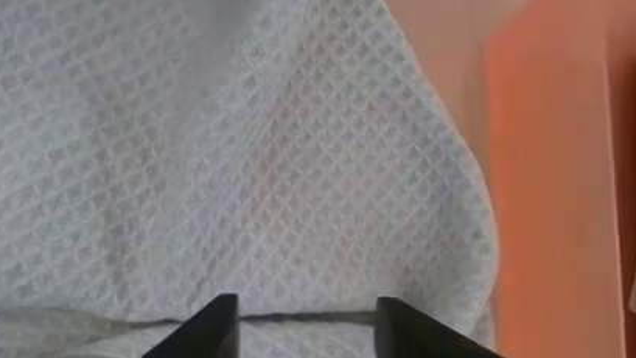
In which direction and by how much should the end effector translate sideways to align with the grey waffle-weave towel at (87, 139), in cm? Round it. left: 8 cm
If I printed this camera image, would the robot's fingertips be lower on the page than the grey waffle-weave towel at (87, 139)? yes
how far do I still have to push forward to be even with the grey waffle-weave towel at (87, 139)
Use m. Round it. 0.09 m
